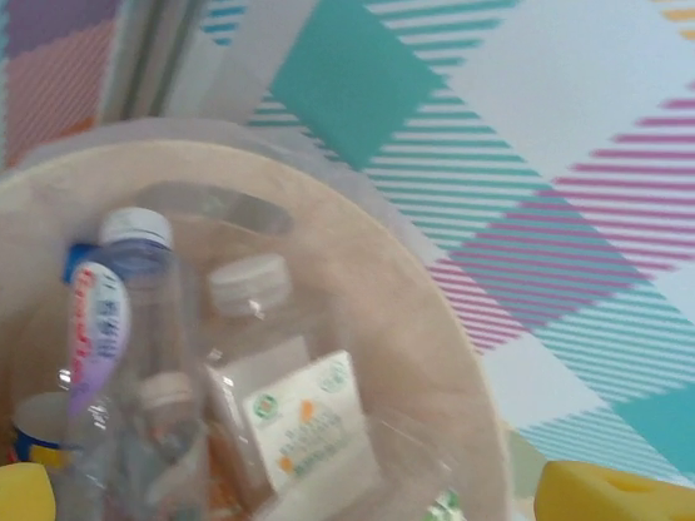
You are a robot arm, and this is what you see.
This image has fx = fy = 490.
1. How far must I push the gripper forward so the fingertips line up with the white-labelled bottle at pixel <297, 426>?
approximately 12.2 centimeters
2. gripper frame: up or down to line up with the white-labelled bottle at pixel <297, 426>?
down
